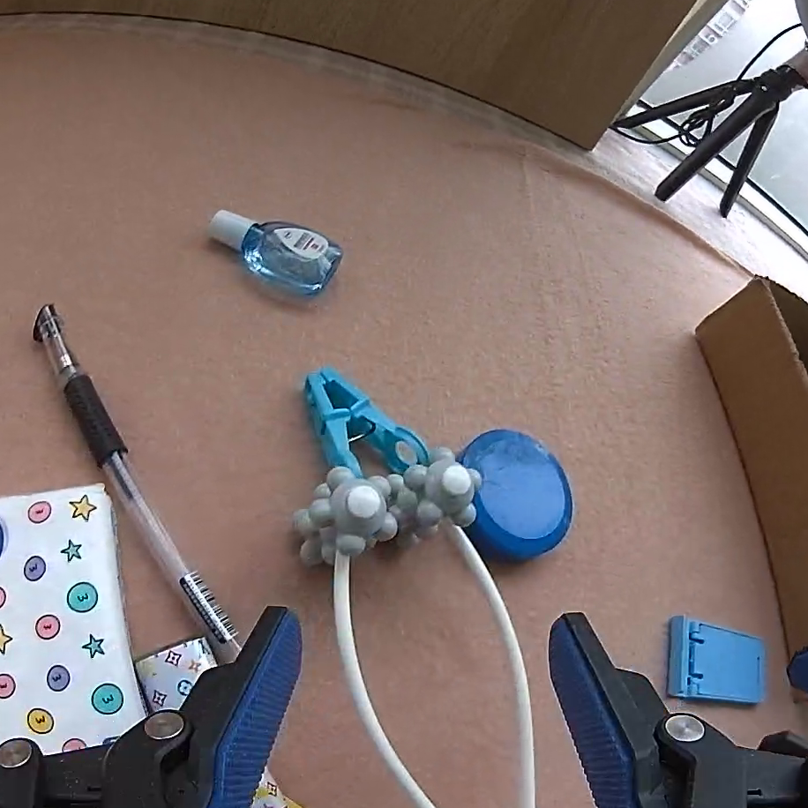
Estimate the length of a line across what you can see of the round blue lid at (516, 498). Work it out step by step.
True size ≈ 5.0 cm
Opposite edges: (506, 429), (526, 561)
Size in pixels = √((526 - 506)² + (561 - 429)²) = 134 px
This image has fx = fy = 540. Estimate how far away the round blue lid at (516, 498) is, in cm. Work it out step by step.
Depth = focal length · true size / size in pixels = 540 · 5.0 / 134 = 20.1 cm
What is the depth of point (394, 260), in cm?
23.2
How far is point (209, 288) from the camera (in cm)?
18.7
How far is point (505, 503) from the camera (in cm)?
18.9
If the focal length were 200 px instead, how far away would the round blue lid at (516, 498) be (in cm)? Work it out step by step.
Depth = focal length · true size / size in pixels = 200 · 5.0 / 134 = 7.5 cm
